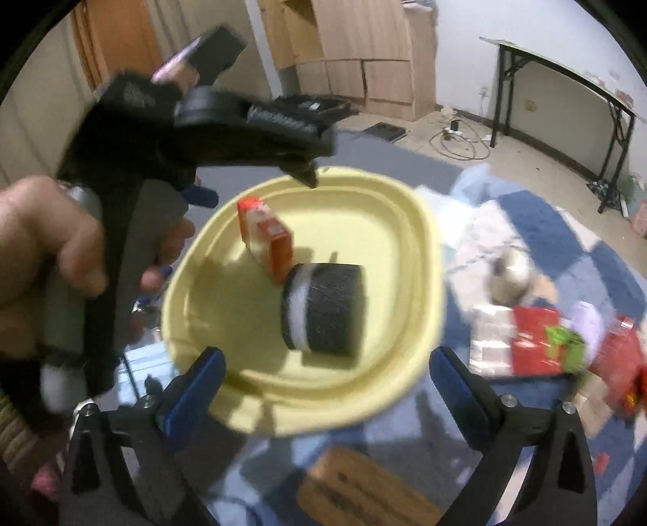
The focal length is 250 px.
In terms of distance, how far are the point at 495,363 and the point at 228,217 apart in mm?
352

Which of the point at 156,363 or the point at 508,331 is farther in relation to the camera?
the point at 156,363

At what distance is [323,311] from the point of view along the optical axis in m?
0.17

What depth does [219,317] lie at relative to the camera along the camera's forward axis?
0.877 ft

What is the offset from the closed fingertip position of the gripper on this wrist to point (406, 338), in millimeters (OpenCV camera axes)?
(60, 11, 52)

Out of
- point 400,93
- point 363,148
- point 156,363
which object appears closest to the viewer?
point 156,363

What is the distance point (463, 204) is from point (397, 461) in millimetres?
281

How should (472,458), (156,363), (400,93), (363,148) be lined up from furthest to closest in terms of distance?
(400,93)
(363,148)
(156,363)
(472,458)

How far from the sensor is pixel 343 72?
1.70 metres

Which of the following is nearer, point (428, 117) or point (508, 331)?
point (508, 331)

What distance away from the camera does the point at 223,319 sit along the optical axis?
0.867ft

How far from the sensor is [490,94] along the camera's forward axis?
4.329ft

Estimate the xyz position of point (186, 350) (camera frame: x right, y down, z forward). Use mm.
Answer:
(-138, 75, 223)

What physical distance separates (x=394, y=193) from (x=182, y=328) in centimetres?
27.4

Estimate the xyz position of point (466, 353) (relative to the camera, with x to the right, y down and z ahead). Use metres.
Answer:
(0.117, 0.065, 0.181)

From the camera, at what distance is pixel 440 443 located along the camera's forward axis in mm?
149

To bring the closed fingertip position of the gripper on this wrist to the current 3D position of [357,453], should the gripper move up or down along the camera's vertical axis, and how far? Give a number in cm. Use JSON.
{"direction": "down", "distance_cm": 9.8}

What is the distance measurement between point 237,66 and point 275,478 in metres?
2.55

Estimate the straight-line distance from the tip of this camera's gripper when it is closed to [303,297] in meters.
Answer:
0.05

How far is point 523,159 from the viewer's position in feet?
4.10

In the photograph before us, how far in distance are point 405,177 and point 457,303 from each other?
20.2cm

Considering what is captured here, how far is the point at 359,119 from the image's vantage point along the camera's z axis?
1912 mm

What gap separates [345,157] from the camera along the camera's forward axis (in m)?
0.39

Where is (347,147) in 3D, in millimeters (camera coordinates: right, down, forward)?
(40, -223, 409)

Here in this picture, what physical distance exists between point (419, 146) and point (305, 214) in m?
1.52

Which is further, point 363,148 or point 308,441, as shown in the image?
point 363,148

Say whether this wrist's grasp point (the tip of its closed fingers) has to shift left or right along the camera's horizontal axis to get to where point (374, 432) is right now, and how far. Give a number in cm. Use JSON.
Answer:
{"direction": "right", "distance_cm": 3.7}
